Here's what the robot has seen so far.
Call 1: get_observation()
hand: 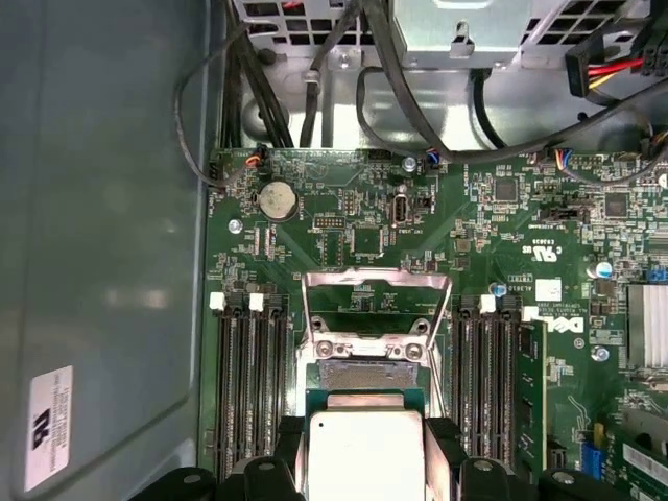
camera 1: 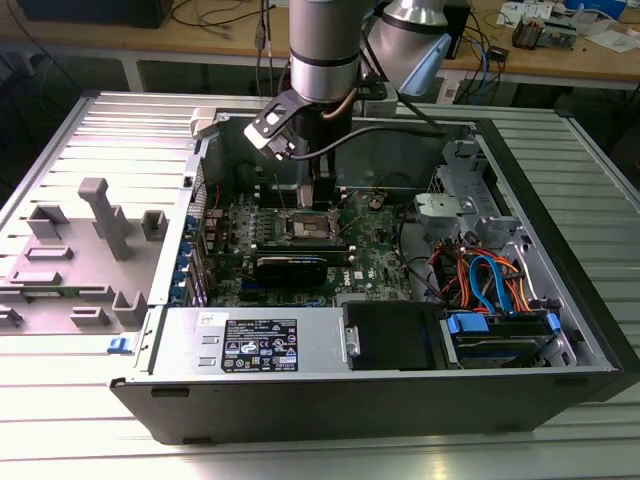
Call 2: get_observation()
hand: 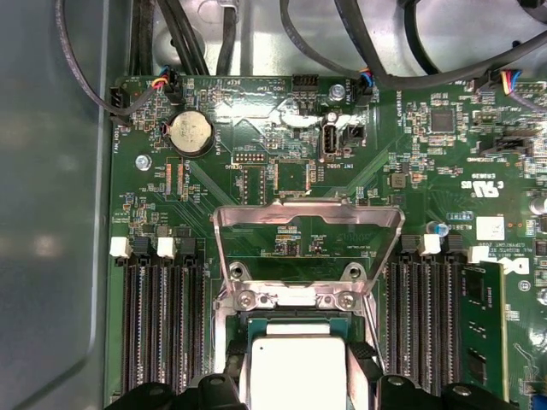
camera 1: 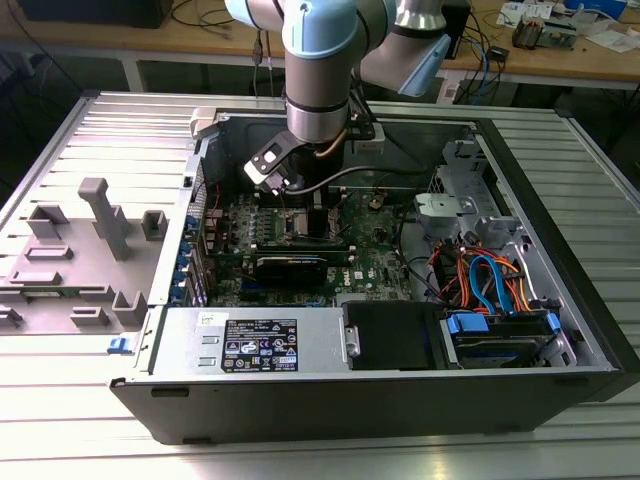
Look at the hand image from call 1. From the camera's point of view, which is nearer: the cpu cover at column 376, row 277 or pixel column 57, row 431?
Looks like pixel column 57, row 431.
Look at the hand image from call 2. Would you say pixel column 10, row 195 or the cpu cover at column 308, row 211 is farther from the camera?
The cpu cover at column 308, row 211, by depth.
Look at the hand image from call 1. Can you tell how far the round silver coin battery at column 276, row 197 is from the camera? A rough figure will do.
It's roughly 22 cm from the lens.
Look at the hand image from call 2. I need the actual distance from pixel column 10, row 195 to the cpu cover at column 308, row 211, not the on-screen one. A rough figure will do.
The distance is about 11 cm.
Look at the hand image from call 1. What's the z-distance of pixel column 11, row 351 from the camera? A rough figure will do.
Close to 10 cm.
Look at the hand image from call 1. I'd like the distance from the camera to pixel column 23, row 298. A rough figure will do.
I'd say 11 cm.
